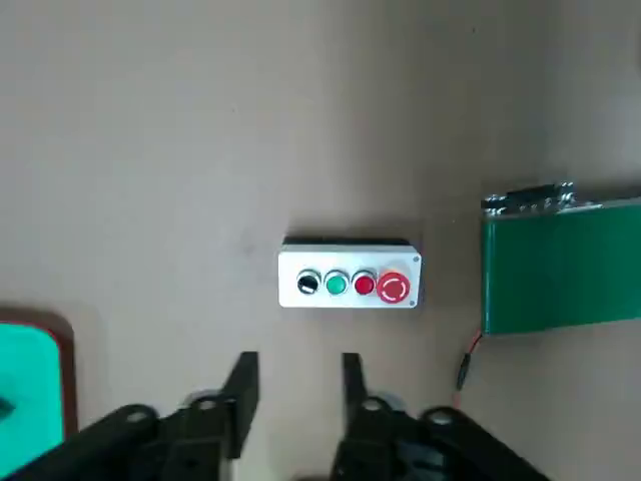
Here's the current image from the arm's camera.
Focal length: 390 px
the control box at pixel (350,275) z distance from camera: 46.4 cm
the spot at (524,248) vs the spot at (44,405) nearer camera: the spot at (524,248)
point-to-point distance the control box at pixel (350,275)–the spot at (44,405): 50.0 cm
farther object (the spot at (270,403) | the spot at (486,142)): the spot at (270,403)
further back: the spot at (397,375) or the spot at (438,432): the spot at (397,375)
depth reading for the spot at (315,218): 51.4 cm
